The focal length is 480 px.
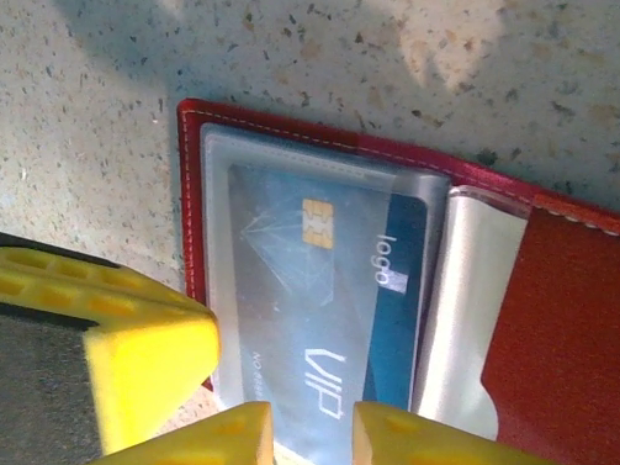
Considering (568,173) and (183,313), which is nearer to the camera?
(568,173)

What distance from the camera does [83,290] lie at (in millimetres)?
116

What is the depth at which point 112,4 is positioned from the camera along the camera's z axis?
153mm

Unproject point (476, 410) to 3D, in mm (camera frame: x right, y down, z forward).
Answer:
(36, 39, 104)

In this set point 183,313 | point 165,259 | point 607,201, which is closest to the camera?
point 607,201

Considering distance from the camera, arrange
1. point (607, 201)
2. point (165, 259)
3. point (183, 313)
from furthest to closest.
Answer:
point (165, 259) → point (183, 313) → point (607, 201)

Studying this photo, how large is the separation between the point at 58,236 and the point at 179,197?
4.33 inches

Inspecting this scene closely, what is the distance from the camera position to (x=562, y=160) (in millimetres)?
87

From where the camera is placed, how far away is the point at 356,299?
11.1cm

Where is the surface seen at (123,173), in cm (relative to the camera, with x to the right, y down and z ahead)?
(-7.0, -2.2, 18.1)

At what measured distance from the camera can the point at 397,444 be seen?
71 mm

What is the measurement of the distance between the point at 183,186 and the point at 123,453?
9.3 cm

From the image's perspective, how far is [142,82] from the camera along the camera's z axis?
15.6cm

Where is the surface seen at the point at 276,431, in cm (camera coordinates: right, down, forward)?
(-1.0, 6.1, 14.6)

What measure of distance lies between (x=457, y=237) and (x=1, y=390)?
9.6 cm

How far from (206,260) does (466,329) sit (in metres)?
0.078

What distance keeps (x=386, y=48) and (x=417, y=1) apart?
0.035 ft

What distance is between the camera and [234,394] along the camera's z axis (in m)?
0.155

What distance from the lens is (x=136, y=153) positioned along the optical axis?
17.1cm

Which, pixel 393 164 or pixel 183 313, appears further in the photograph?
pixel 183 313

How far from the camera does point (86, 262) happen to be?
136 millimetres

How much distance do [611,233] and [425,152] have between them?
3.8 cm

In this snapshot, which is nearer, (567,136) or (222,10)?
(567,136)
